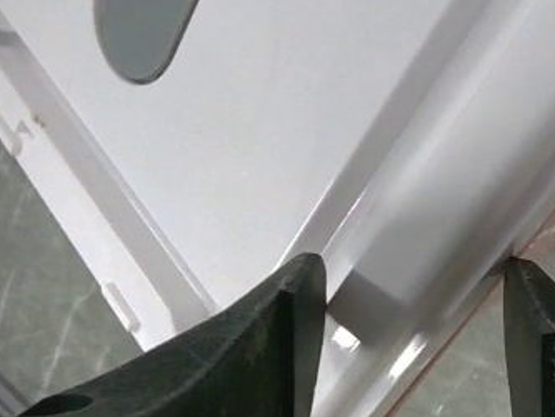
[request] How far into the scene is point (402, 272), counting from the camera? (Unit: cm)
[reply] 14.5 centimeters
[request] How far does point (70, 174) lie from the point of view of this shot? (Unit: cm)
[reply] 22.5 centimeters
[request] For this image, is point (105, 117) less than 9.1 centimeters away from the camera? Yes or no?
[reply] no
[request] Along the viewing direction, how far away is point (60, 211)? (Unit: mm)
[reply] 233 millimeters
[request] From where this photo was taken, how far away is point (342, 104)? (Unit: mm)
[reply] 150 millimeters
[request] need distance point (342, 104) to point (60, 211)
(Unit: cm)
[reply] 11.4 centimeters
